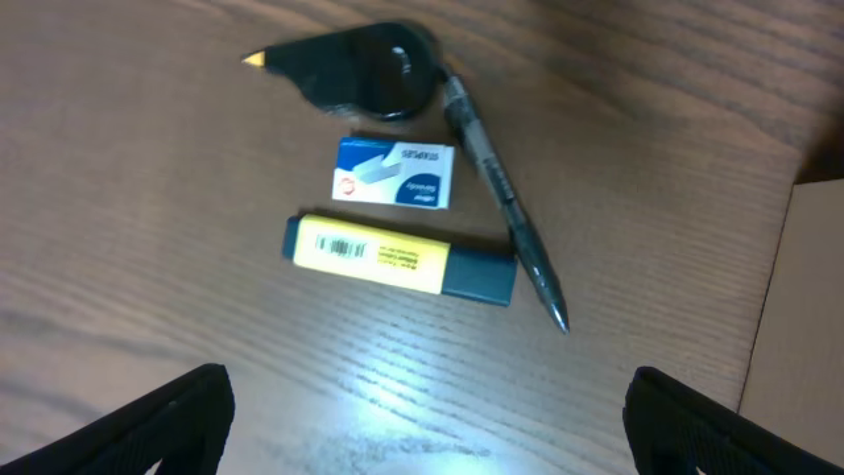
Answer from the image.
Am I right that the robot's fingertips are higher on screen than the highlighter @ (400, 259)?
No.
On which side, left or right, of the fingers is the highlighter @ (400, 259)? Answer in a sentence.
Relative to my fingers, the highlighter @ (400, 259) is on my left.
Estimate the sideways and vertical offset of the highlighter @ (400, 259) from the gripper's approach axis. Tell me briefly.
Move the gripper 12 millimetres left and 27 millimetres down.
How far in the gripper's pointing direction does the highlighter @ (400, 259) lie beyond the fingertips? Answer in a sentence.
The approach depth from the fingertips to the highlighter @ (400, 259) is about 109 millimetres.
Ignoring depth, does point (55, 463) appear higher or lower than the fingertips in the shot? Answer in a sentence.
In the shot, point (55, 463) appears lower than the fingertips.
